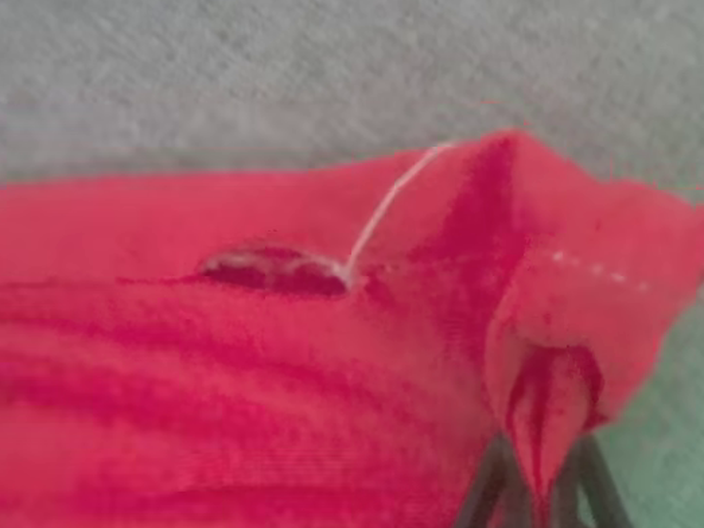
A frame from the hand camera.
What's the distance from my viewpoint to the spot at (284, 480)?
Approx. 4.8 in.
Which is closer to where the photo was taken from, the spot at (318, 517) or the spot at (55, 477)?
The spot at (318, 517).
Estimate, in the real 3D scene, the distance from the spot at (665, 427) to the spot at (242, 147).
Approx. 3.7 in.
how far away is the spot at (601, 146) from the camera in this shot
Approx. 4.7 in.
